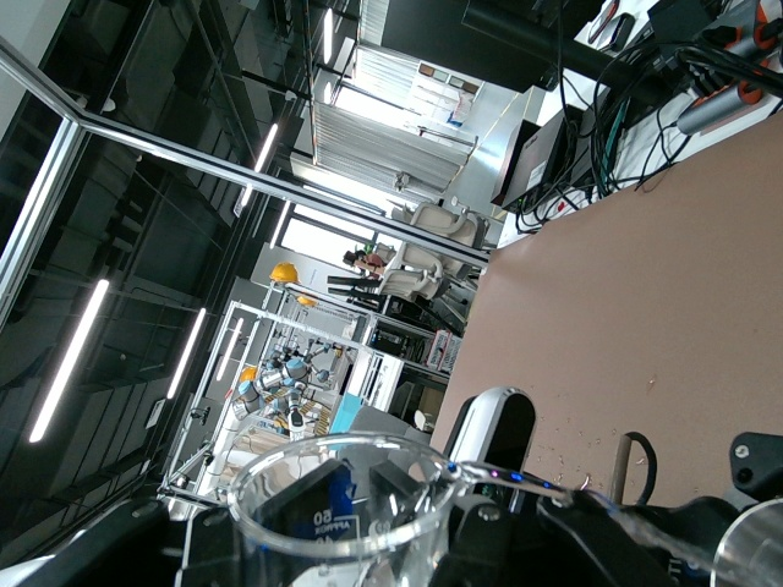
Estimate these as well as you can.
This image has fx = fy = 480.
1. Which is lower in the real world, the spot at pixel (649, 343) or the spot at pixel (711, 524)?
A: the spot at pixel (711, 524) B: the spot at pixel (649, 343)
B
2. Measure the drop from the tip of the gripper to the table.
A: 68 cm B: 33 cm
B
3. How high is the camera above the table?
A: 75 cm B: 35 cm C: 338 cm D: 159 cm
B
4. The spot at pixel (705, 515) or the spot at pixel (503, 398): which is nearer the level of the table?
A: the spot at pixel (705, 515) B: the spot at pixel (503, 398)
A
